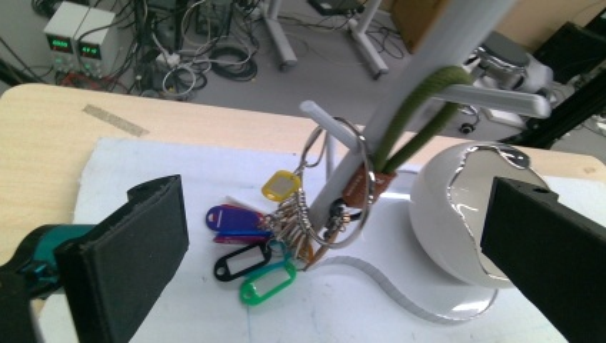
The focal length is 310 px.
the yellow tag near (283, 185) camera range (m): 0.235
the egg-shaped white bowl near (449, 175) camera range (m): 0.260
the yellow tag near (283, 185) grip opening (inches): 0.8
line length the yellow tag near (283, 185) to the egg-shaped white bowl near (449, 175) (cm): 14.0
